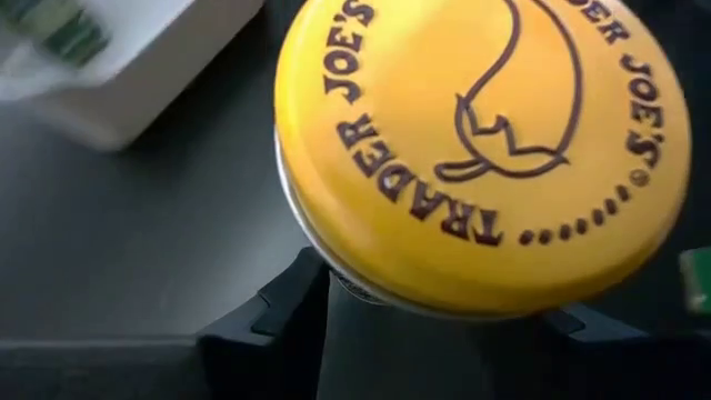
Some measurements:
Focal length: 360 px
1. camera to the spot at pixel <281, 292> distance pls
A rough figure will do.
8 cm
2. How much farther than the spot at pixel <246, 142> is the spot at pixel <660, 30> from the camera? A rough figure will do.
5 cm
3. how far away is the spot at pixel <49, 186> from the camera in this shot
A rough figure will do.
25 cm
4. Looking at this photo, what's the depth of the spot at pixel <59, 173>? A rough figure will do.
25 cm
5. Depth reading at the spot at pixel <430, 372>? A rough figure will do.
22 cm
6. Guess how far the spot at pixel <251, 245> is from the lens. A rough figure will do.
24 cm
